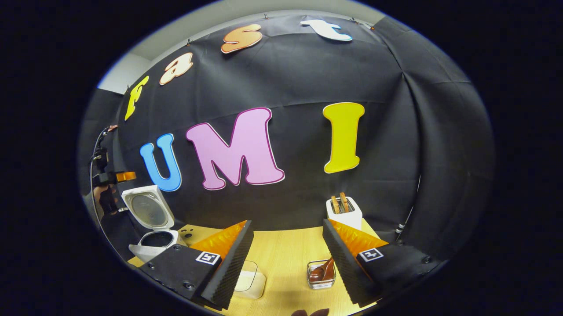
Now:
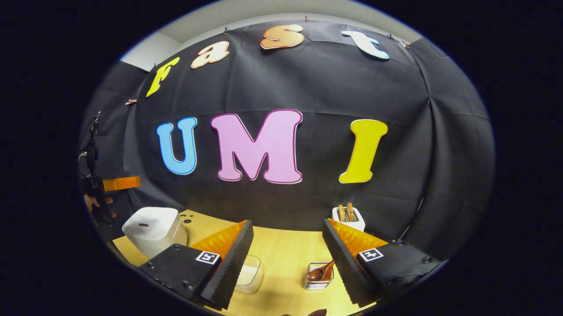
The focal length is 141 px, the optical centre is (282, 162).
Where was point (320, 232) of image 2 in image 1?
[319, 229]
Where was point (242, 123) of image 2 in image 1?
[214, 130]
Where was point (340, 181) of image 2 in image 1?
[326, 171]
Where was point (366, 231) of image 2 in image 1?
[364, 220]
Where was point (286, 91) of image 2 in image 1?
[251, 90]
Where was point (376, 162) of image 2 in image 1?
[360, 145]
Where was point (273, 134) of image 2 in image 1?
[246, 135]
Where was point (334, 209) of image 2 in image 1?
[327, 201]
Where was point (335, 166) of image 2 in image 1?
[317, 157]
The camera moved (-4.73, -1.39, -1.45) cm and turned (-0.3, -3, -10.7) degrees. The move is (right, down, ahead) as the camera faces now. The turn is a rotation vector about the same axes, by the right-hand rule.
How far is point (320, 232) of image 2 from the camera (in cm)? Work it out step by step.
In image 1: (319, 229)
Lens distortion: too large to triangulate
Depth by eye ≈ 60.7 cm
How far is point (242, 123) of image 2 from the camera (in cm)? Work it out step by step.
In image 1: (214, 130)
Lens distortion: too large to triangulate
Depth by eye ≈ 48.4 cm
